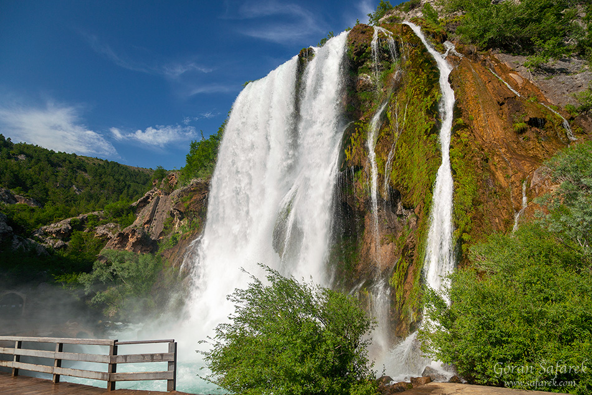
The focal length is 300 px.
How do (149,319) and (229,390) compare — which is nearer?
(229,390)

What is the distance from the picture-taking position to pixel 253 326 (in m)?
7.65

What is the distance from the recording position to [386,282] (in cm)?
1524

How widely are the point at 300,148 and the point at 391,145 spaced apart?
9224 mm

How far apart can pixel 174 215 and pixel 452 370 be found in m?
34.9

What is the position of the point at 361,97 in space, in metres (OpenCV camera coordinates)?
(5.27, -8.07, 23.97)

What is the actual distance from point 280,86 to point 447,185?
20126 mm

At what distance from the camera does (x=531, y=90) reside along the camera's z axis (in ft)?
52.2

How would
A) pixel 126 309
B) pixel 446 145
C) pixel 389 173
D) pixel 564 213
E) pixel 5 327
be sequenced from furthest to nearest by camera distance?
pixel 126 309
pixel 5 327
pixel 389 173
pixel 446 145
pixel 564 213

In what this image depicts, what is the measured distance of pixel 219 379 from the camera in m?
7.18

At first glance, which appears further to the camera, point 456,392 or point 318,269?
point 318,269

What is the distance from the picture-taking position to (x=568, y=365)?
589cm

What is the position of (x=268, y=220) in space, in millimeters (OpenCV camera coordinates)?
(-2317, 1927, 24734)

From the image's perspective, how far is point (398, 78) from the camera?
21.9 m

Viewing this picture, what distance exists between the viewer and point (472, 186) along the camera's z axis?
1236cm

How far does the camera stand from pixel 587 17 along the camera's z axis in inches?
785

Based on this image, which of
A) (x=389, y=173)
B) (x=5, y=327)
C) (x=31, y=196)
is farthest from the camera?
(x=31, y=196)

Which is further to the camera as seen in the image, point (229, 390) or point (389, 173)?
point (389, 173)

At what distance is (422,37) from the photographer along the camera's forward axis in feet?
76.9

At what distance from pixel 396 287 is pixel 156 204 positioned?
4113 centimetres

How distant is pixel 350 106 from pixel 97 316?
109 ft

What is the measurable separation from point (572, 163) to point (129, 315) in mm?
36558

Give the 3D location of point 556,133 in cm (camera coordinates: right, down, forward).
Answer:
(1183, -291, 1343)
